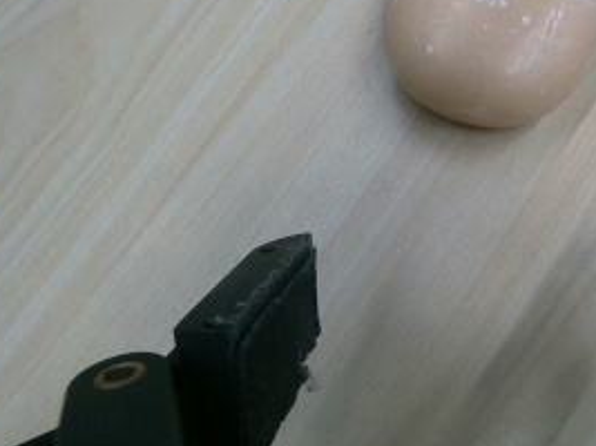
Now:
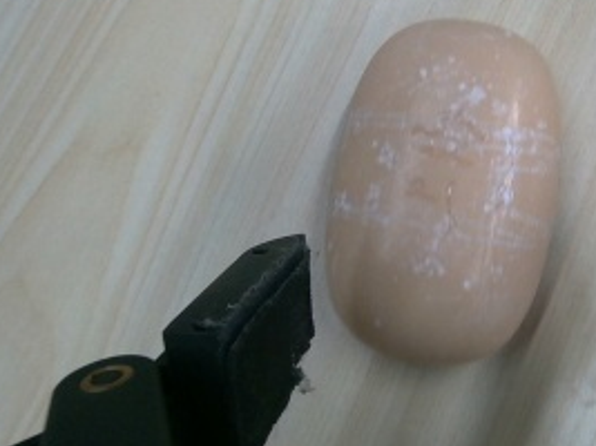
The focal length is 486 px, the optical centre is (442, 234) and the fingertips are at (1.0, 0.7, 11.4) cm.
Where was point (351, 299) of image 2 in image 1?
[408, 25]
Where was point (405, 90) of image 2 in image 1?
out of view
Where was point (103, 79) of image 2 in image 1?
out of view
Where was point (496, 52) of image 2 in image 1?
out of view
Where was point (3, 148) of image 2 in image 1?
out of view
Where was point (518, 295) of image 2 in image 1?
[572, 49]
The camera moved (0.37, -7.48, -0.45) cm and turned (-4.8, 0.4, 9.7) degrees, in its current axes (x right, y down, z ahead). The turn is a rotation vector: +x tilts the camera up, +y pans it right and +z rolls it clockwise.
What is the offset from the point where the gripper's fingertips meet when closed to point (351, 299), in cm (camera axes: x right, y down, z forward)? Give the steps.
Same point in image 1: (408, 25)
Lens distortion: small
With the camera's turn undone = (408, 25) rotated by (4.8, -0.4, -9.7) degrees = (363, -16)
Shift in y = -16 - 299 = -315 px
Pixels from centre = -16 - 234 = -250 px
Depth = (focal length × move down - pixels from centre × move ahead) / shift = (486 × (-7.48) - (-250) × (-0.45)) / (-315) = (-3635.28 - 112.5) / (-315) = -3747.78 / (-315) = 11.9 cm
Right of the camera = (x - centre x) × depth / focal length = (351 - 442) × 11.9 / 486 = -2.2 cm
Down from the camera = (y - centre y) × depth / focal length = (299 - 234) × 11.9 / 486 = 1.6 cm
From the fingertips = (right, down, depth) - fingertips = (-2.2, 1.6, 11.9) - (1.0, 0.7, 11.4) = (-3.2, 0.9, 0.5) cm
Between the fingers? maybe
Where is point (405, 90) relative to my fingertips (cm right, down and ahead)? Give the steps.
Same point in image 1: out of view, so can't triangulate
Depth ≈ 12.1 cm
Right of the camera = (x - centre x) × depth / focal length = (405 - 442) × 12.1 / 486 = -0.9 cm
Down from the camera = (y - centre y) × depth / focal length = (90 - 234) × 12.1 / 486 = -3.6 cm
From the fingertips = (right, down, depth) - fingertips = (-0.9, -3.6, 12.1) - (1.0, 0.7, 11.4) = (-1.9, -4.3, 0.7) cm
Between the fingers? no
